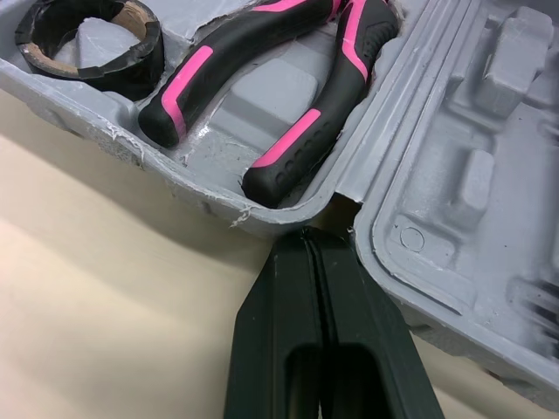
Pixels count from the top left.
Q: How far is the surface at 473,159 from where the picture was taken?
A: Roughly 10.9 centimetres from the viewpoint.
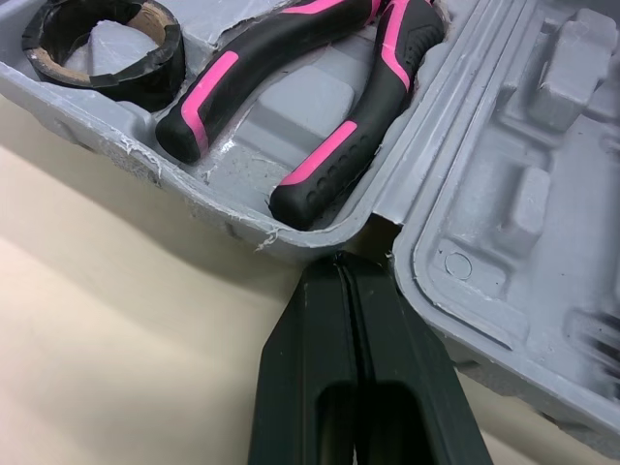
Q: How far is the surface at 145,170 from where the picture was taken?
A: Roughly 8.5 centimetres from the viewpoint.
